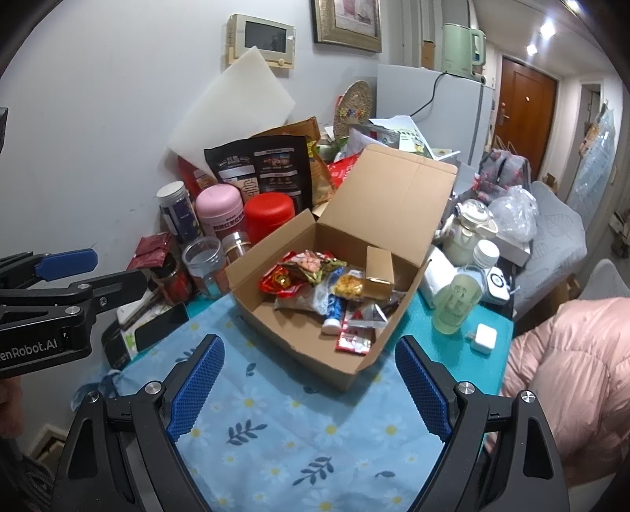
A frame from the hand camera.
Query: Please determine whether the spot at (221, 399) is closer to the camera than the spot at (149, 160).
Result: yes
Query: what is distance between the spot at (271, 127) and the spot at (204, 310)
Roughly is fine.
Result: 51 centimetres
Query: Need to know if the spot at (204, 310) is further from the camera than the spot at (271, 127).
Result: no
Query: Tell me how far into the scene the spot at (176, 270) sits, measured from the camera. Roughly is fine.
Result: 44 centimetres
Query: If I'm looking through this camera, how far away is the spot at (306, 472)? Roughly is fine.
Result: 25 centimetres
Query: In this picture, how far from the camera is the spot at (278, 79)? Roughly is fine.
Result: 56 centimetres
